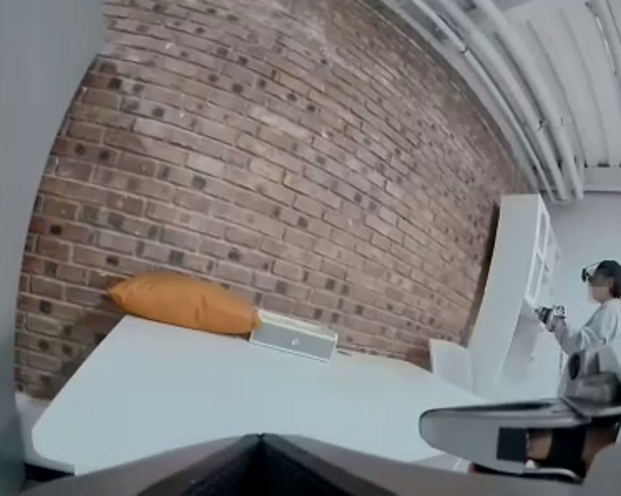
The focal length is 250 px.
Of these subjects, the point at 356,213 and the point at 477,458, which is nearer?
the point at 477,458

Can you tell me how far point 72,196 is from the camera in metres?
0.540

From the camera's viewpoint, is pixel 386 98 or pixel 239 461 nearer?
pixel 239 461

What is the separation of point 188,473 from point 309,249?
0.872 m

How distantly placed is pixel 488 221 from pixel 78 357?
2.306 meters

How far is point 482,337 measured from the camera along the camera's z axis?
140.2cm

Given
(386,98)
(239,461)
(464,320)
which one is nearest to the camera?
(239,461)

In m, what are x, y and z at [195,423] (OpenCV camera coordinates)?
(-0.127, 0.194, 0.215)

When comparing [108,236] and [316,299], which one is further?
[316,299]

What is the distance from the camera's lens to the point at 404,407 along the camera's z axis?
1.643 ft

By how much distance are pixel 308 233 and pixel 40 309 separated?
0.905m

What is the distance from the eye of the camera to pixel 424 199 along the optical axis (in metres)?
1.259

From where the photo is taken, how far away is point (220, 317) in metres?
0.576

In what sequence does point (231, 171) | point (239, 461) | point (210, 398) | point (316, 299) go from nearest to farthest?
point (239, 461) < point (210, 398) < point (231, 171) < point (316, 299)

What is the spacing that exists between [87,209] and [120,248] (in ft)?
0.492

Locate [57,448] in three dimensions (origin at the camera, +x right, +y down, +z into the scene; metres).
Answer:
(-0.203, 0.151, 0.096)

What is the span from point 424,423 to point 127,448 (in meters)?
0.248

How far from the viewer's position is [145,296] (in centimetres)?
49.3

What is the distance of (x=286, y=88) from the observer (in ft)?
2.919

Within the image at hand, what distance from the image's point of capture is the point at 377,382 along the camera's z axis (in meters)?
0.644

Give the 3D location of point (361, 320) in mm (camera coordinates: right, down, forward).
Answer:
(223, 304, 1053)

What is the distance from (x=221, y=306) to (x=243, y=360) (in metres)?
0.167

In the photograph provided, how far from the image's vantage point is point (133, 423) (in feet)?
0.563
